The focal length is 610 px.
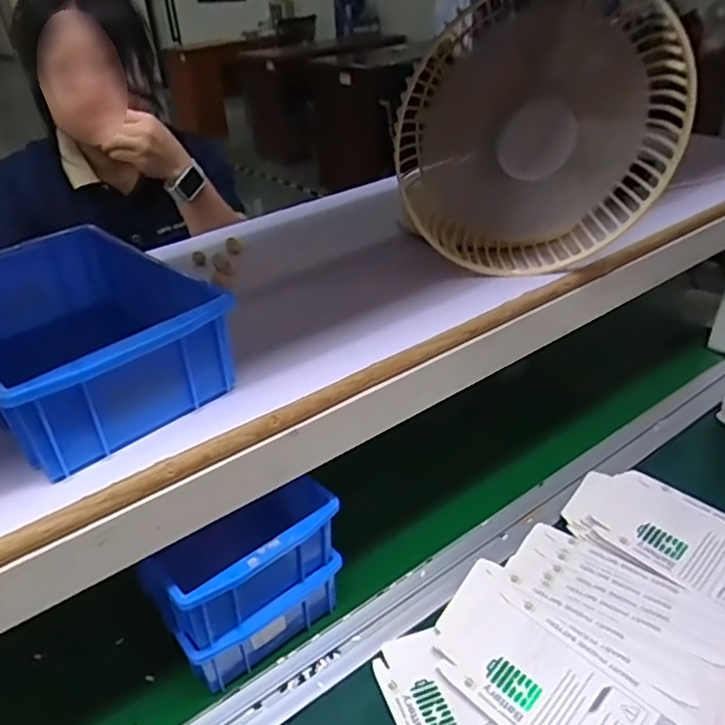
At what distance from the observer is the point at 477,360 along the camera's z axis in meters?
1.048

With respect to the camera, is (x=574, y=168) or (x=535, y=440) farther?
(x=535, y=440)

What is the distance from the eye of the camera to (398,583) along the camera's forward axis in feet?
1.697

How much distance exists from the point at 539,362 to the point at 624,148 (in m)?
0.676

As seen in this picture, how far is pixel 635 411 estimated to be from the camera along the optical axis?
3.366 ft

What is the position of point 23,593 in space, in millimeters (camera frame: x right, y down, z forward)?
(-178, 121, 301)

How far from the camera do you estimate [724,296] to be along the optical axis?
0.794m

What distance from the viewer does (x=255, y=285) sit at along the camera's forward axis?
1.873 ft

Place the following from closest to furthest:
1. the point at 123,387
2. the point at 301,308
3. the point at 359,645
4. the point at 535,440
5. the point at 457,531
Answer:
the point at 123,387
the point at 359,645
the point at 301,308
the point at 535,440
the point at 457,531

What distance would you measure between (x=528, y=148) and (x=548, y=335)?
0.559 m

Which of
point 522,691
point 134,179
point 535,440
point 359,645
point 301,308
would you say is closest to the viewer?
point 522,691

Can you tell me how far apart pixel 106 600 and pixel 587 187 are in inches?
20.06

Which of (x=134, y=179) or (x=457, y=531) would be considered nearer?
(x=134, y=179)

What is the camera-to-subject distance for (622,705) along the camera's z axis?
40.8 cm

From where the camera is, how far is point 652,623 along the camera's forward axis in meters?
0.460

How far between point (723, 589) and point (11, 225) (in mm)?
985

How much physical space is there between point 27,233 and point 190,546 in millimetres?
654

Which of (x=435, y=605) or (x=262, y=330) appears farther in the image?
(x=262, y=330)

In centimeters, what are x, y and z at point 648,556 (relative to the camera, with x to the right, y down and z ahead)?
(23.5, 16.1, 51.0)

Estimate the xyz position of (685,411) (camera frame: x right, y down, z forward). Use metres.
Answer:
(0.354, 0.055, 0.691)

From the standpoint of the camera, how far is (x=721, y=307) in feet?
2.627

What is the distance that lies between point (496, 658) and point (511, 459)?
86.0 cm

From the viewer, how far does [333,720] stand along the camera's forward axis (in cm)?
42.2
